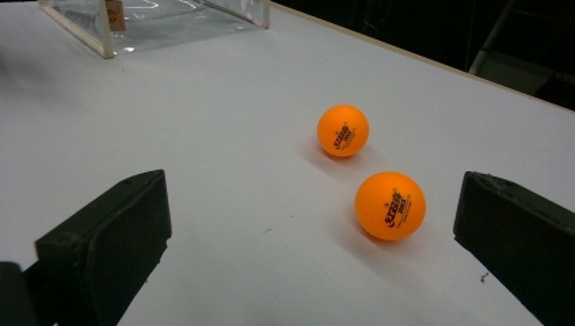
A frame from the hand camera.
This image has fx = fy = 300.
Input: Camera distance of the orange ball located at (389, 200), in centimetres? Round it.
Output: Around 16 centimetres.
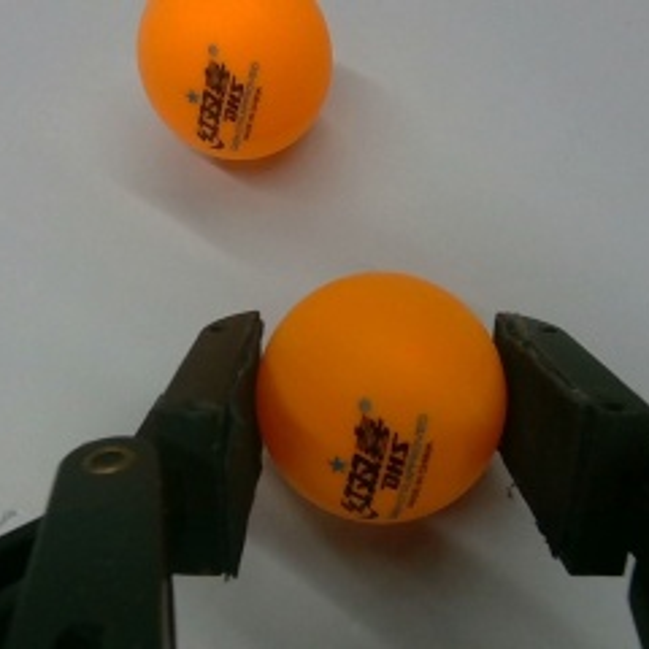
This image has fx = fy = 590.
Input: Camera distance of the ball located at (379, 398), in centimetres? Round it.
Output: Around 7 centimetres.
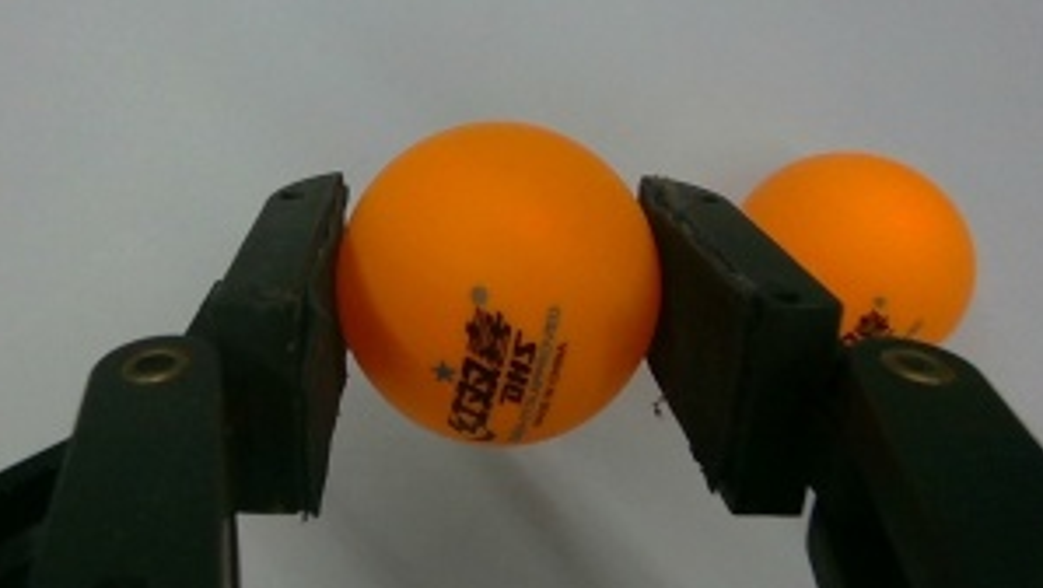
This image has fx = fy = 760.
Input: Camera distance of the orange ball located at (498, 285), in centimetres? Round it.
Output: Around 7 centimetres.
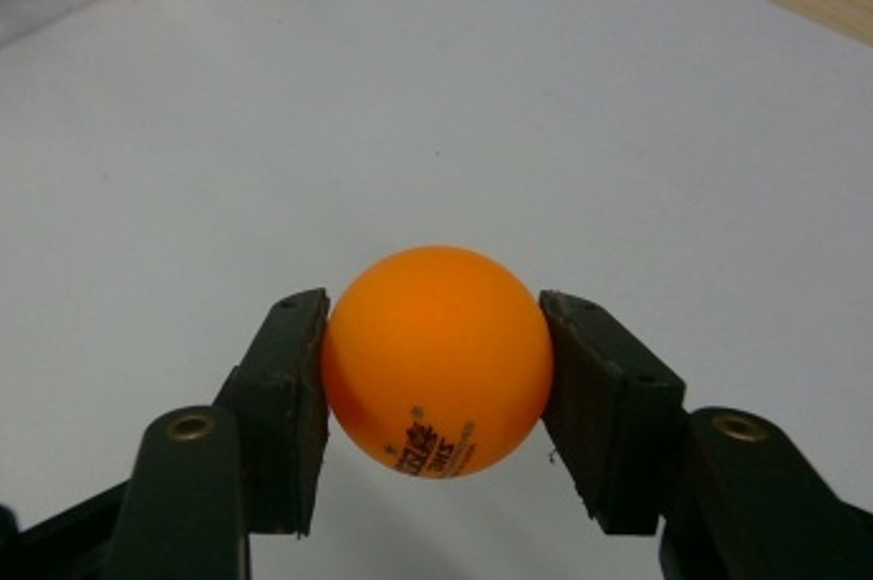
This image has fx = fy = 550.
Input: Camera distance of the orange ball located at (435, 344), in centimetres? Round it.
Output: Around 7 centimetres.
